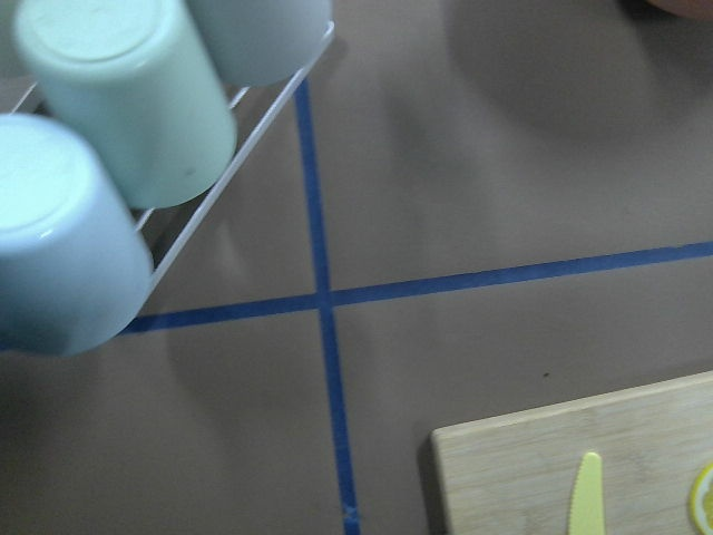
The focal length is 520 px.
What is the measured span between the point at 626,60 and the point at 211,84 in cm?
28.6

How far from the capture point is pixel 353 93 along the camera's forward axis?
1.117 ft

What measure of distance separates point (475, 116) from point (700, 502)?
0.283 metres

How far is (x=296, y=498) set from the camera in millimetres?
325

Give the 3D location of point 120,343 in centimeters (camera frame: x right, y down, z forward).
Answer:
(-14.8, 4.6, 32.4)

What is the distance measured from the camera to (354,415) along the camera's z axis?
329mm

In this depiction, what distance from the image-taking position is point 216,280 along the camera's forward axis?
33.0cm

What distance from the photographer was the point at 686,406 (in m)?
0.327

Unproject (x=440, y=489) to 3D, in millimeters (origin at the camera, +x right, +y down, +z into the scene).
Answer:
(53, 139, 328)

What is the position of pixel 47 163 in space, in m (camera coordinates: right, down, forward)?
(-0.107, -0.037, 0.179)

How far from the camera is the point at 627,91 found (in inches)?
13.79

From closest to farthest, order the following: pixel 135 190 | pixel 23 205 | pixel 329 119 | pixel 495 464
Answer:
1. pixel 23 205
2. pixel 135 190
3. pixel 495 464
4. pixel 329 119

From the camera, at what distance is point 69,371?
322 millimetres

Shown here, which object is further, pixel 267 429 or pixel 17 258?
pixel 267 429

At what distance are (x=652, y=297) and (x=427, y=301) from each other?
5.94 inches

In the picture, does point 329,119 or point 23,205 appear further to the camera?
point 329,119

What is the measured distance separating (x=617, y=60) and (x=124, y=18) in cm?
31.5

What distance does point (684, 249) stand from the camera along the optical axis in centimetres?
34.7

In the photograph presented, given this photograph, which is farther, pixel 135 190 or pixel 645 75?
pixel 645 75

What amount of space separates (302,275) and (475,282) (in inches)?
4.42

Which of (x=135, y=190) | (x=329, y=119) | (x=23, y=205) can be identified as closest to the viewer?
(x=23, y=205)

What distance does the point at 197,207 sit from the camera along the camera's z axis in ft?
1.083

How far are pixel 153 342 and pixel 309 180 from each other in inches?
5.61
